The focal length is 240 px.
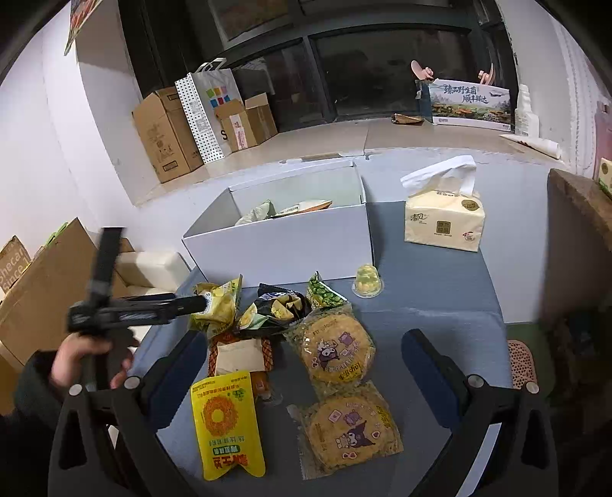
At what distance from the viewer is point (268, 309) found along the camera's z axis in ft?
0.865

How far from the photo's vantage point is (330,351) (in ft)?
0.764

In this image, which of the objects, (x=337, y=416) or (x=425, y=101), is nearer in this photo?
(x=337, y=416)

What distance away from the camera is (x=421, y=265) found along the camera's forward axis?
33.0cm

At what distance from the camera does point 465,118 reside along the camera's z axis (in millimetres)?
496

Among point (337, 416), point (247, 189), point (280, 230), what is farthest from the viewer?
point (247, 189)

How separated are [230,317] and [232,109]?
0.795m

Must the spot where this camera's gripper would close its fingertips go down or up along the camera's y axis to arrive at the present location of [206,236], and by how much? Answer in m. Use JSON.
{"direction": "up", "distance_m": 0.078}

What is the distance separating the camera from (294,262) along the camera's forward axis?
0.345 m

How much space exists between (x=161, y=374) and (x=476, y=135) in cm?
72.7

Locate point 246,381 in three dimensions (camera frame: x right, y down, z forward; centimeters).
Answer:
(-6.1, 13.0, 23.3)

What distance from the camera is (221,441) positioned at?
183mm

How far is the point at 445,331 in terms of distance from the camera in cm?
24.0

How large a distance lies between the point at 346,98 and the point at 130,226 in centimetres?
112.3

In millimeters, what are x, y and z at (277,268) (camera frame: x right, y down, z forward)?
(-37, 7, 357)

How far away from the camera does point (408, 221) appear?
0.347 m

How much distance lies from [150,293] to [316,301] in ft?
3.137

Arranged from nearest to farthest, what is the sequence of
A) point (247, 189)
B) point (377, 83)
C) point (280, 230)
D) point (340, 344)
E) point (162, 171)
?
point (340, 344)
point (280, 230)
point (247, 189)
point (377, 83)
point (162, 171)

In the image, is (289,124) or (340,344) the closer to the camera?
(340,344)

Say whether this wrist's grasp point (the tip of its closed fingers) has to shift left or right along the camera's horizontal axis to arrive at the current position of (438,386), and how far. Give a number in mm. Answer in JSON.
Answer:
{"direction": "right", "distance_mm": 50}

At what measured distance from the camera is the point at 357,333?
0.788 feet

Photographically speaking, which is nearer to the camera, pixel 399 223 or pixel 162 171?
pixel 399 223

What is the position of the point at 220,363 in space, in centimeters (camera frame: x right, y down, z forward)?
(-9.9, 12.1, 25.6)

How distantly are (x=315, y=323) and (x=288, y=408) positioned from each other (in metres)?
0.101

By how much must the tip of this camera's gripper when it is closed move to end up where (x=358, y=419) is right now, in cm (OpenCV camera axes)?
(5.1, 10.8, 5.2)

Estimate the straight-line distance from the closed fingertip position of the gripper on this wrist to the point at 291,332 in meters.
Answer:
0.133

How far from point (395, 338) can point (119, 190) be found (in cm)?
108.6
